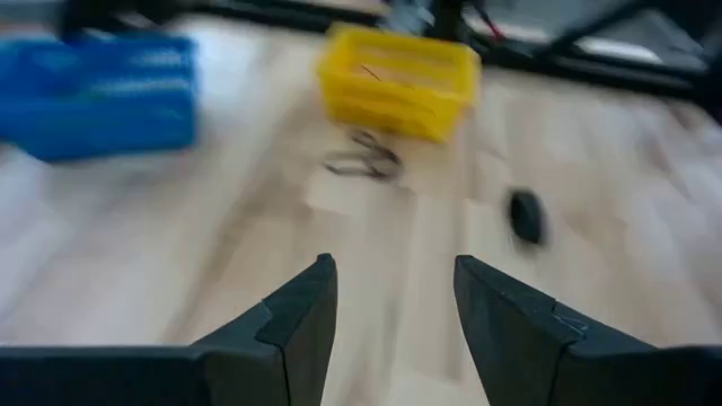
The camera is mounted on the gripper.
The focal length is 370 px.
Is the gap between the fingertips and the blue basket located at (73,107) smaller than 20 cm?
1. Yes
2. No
2

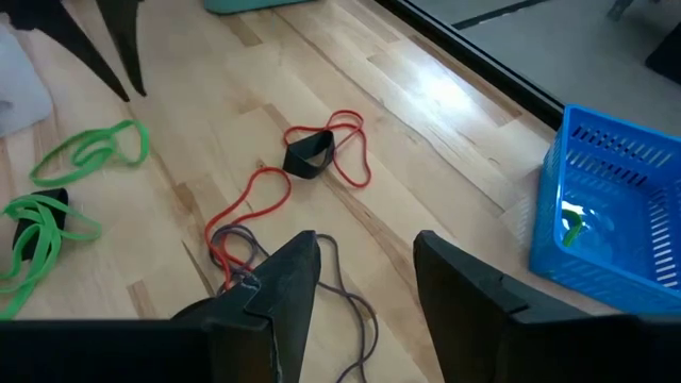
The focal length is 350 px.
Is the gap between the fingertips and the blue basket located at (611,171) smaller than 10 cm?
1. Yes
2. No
2

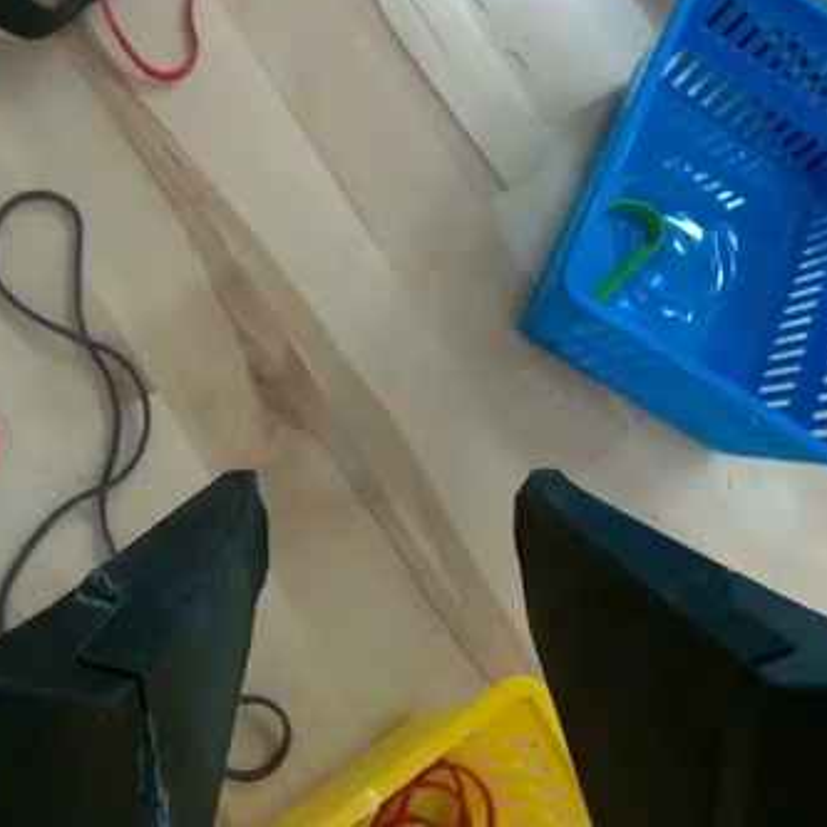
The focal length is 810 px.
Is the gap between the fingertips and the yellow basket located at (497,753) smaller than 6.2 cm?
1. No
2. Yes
1

